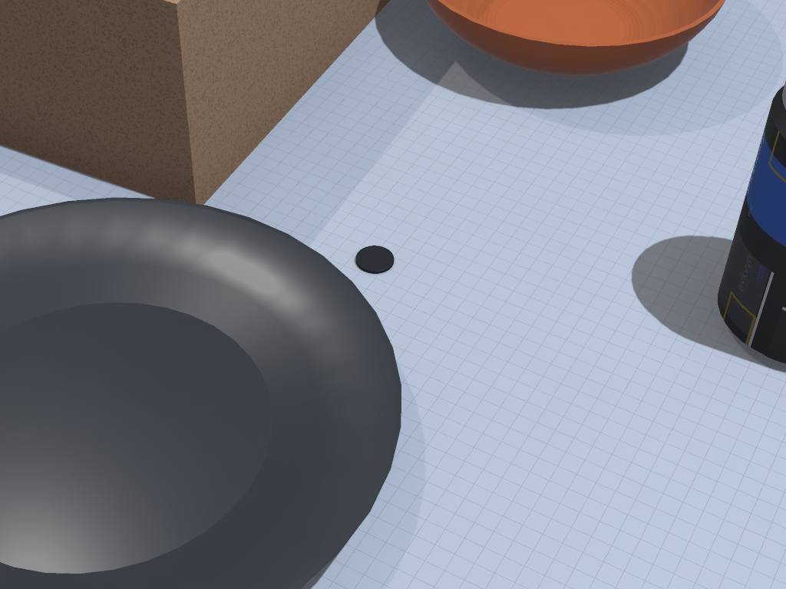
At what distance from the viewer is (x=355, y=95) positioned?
2.393 ft

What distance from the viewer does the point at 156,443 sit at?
0.54 m

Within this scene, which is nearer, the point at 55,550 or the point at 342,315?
the point at 55,550

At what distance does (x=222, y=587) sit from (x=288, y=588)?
26 mm

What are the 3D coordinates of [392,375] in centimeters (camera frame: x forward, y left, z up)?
(54.7, 0.0, -3.4)

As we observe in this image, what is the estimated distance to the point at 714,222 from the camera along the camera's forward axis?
66.0 cm

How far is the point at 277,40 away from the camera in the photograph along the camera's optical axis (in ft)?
2.21

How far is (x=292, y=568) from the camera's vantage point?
0.48 m

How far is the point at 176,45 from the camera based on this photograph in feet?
1.92

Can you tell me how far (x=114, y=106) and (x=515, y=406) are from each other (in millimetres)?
244

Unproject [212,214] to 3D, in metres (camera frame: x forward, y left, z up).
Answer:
(0.619, 0.086, 0.038)

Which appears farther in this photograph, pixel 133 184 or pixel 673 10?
pixel 673 10

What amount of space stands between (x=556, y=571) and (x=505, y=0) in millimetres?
413

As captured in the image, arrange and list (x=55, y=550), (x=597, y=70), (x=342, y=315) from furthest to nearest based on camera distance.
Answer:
(x=597, y=70) > (x=342, y=315) > (x=55, y=550)

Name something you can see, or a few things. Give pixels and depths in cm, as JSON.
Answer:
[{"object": "coin", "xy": [374, 259], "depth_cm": 62.8}]

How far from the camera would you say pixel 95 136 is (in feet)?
2.13

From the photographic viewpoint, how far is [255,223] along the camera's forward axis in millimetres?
614

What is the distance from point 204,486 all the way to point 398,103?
0.932 ft
